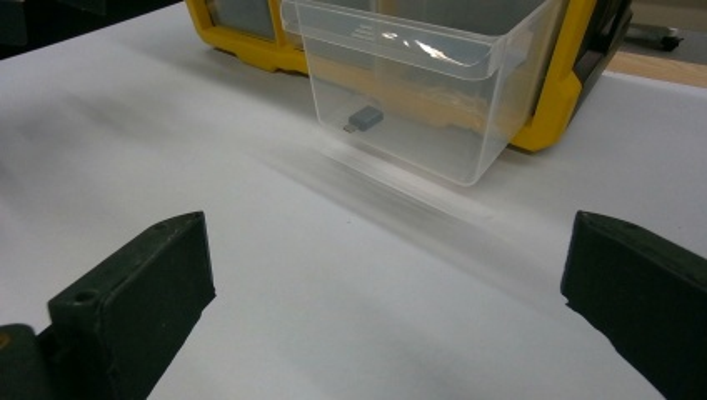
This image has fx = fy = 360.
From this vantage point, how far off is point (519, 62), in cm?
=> Depth: 16.2 centimetres.
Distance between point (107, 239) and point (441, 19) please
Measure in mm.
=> They're about 247 millimetres apart.
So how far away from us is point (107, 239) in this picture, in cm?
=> Roughly 21.8 centimetres.
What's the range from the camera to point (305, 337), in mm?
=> I'd say 163 millimetres.
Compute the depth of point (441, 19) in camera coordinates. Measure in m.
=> I'd estimate 0.229 metres.
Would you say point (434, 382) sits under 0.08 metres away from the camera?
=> No
